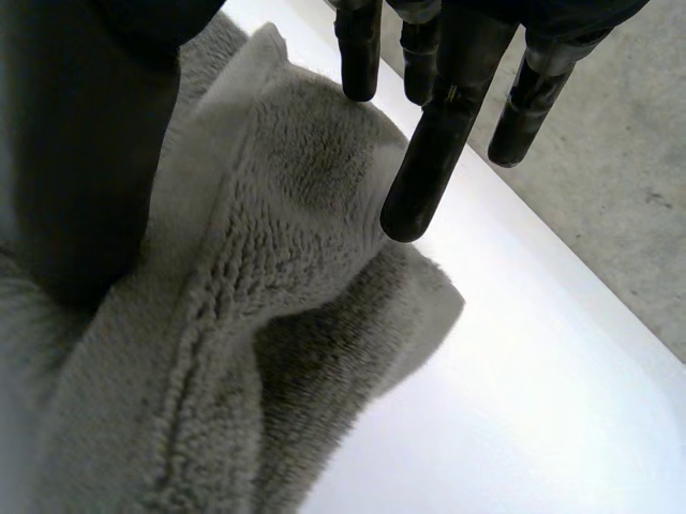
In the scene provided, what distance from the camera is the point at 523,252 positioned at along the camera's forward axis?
42.5cm

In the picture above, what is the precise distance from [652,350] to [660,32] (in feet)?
1.13

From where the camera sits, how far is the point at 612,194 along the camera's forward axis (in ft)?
1.67

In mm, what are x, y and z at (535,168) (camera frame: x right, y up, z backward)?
(252, 109, -541)

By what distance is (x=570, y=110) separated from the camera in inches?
19.86

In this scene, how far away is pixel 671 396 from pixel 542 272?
0.17 m

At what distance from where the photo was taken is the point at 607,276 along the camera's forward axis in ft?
1.76

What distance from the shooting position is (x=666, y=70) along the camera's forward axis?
451 mm

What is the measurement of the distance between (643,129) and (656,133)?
1.4 centimetres

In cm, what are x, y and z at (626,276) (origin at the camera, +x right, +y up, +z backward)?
(36.1, -2.9, -52.5)

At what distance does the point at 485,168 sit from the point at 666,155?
195 millimetres

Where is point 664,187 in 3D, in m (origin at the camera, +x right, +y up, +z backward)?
(0.374, 0.076, -0.481)

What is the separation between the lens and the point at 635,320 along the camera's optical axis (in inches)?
20.14

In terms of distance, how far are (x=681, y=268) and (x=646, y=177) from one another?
0.383 feet

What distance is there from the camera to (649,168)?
1.585ft

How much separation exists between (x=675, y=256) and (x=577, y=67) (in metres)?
0.25

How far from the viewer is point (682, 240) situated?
0.49m

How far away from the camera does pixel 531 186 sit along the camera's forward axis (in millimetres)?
550
